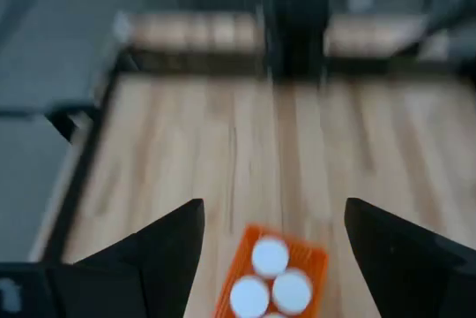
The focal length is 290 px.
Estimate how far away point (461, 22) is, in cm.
50.5
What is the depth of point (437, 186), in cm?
46.6
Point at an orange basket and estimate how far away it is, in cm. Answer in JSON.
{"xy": [307, 255], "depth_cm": 36.5}
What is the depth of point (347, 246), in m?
0.419
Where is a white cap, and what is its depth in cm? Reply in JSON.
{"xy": [270, 254], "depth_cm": 34.0}
